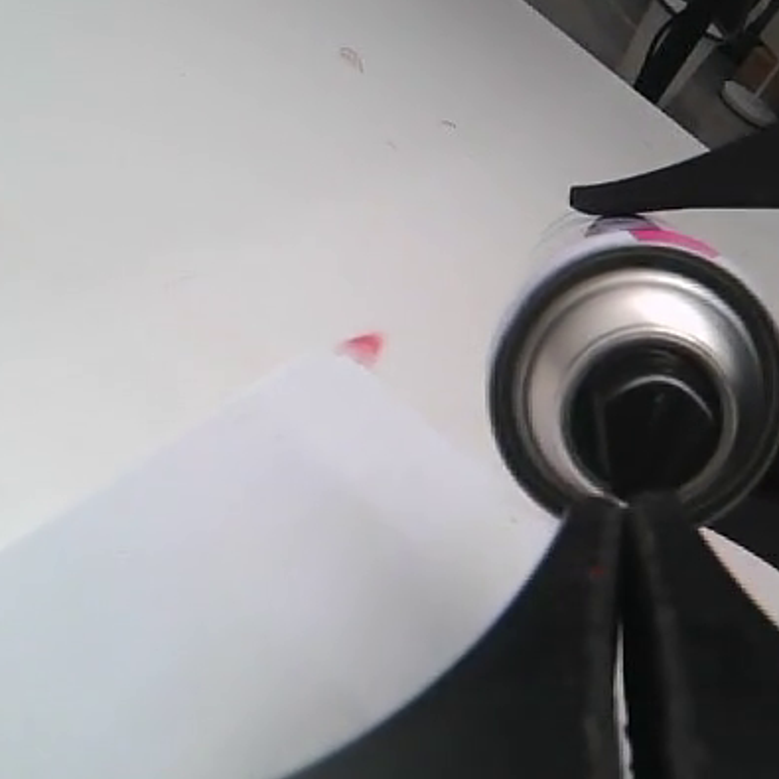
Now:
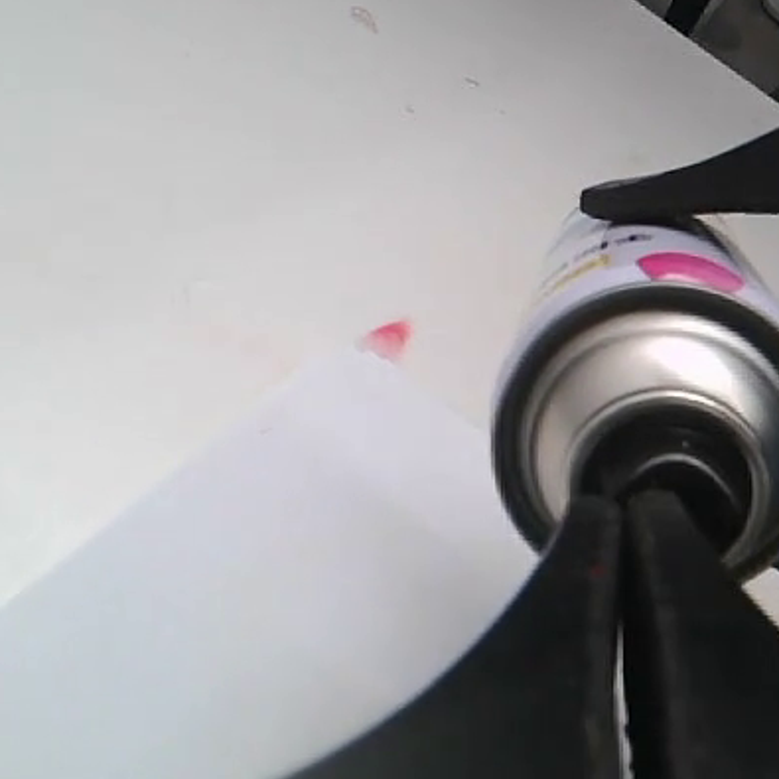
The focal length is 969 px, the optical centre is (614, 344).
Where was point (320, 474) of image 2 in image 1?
[293, 464]
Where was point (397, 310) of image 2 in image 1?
[369, 324]
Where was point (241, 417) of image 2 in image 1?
[220, 405]
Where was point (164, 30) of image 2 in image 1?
[161, 51]
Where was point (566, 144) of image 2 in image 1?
[537, 189]
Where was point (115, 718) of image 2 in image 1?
[88, 670]
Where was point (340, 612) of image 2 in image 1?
[307, 591]
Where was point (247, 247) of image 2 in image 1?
[232, 253]
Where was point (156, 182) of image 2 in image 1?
[148, 187]
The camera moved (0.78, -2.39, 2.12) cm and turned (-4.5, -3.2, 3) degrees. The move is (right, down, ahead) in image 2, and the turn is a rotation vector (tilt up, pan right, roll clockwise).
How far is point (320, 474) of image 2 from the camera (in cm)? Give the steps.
In image 1: (293, 464)
Lens distortion: small
Corrected for the turn = (293, 464) rotated by (4.5, 3.2, -3) degrees = (359, 401)
Parallax in y = 401 − 474 = -73 px
Pixels from centre = 401 − 344 = 57 px
Depth = (focal length × move down − pixels from centre × move ahead) / parallax = (969 × (-2.39) − 57 × 2.12) / (-73) = (-2315.91 − 120.84) / (-73) = -2436.75 / (-73) = 33.4 cm
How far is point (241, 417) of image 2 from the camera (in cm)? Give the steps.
In image 1: (220, 405)
Lens distortion: small
Corrected for the turn = (220, 405) rotated by (4.5, 3.2, -3) degrees = (284, 347)
Parallax in y = 347 − 417 = -70 px
Pixels from centre = 347 − 344 = 3 px
Depth = (focal length × move down − pixels from centre × move ahead) / parallax = (969 × (-2.39) − 3 × 2.12) / (-70) = (-2315.91 − 6.36) / (-70) = -2322.27 / (-70) = 33.2 cm
